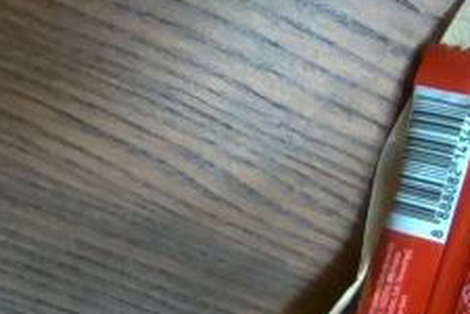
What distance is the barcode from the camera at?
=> about 0.15 m
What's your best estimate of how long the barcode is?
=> about 0.03 m
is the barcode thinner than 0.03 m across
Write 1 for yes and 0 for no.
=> 1
